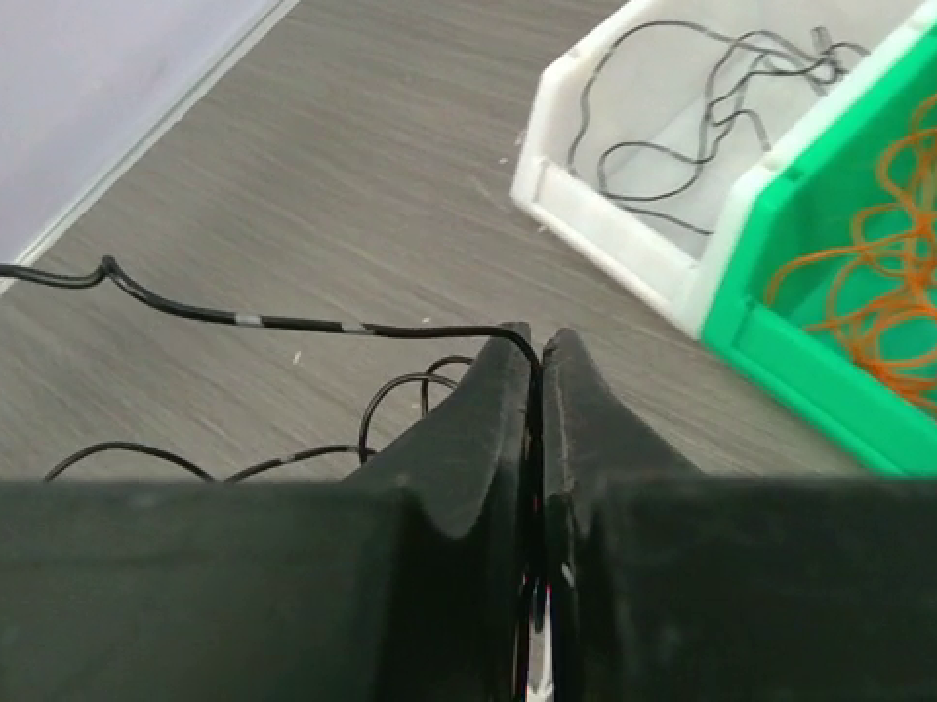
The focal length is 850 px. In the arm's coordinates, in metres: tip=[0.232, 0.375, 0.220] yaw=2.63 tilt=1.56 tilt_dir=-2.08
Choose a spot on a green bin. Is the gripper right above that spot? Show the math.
Green bin: at (748, 297)
Where the gripper would land: (697, 639)
Error right in the picture ≈ 0.038 m
Error up in the picture ≈ 0.105 m
Picture right, in the arm's axes = (cos(yaw), sin(yaw)) = (cos(2.63), sin(2.63)) = (-0.872, 0.490)
Picture up, in the arm's axes = (-sin(yaw), cos(yaw)) = (-0.490, -0.872)
Move = error right × picture right + error up × picture up = 0.038 × (-0.872, 0.490) + 0.105 × (-0.490, -0.872) = (-0.085, -0.073) m
New position = tip + move = (0.232, 0.375) + (-0.085, -0.073) = (0.147, 0.302) m
Length of the move = √((-0.085)² + (-0.073)²) = 0.112 m
Lined up (within 0.02 m)? 0.112 ≥ 0.02, so no
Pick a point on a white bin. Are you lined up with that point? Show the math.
White bin: at (611, 225)
Where the gripper would land: (697, 639)
Error right in the picture ≈ -0.012 m
Error up in the picture ≈ 0.157 m
Picture right, in the arm's axes = (cos(yaw), sin(yaw)) = (cos(2.63), sin(2.63)) = (-0.872, 0.490)
Picture up, in the arm's axes = (-sin(yaw), cos(yaw)) = (-0.490, -0.872)
Move = error right × picture right + error up × picture up = -0.012 × (-0.872, 0.490) + 0.157 × (-0.490, -0.872) = (-0.066, -0.143) m
New position = tip + move = (0.232, 0.375) + (-0.066, -0.143) = (0.166, 0.232) m
Length of the move = √((-0.066)² + (-0.143)²) = 0.157 m
Lined up (within 0.02 m)? 0.157 ≥ 0.02, so no
